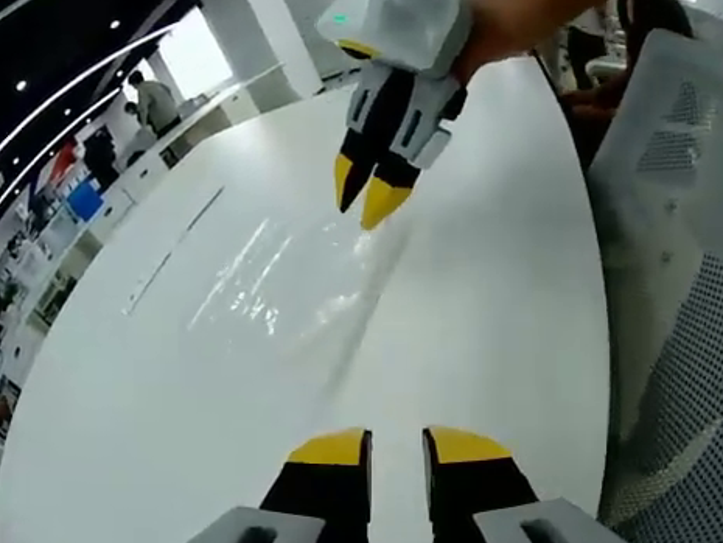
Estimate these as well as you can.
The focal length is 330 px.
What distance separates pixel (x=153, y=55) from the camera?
Somewhere near 383.7 cm.

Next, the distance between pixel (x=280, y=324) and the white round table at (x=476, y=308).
Somewhere around 16.2 cm.

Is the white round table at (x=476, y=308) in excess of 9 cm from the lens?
yes

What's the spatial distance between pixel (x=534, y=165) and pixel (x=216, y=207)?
roughly 48.7 cm

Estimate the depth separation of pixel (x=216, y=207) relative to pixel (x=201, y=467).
Around 32.2 cm, I think.

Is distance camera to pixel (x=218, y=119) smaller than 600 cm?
yes

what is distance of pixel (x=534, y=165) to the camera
29.5 cm from the camera.

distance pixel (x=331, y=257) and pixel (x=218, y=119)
It's about 317.6 cm.

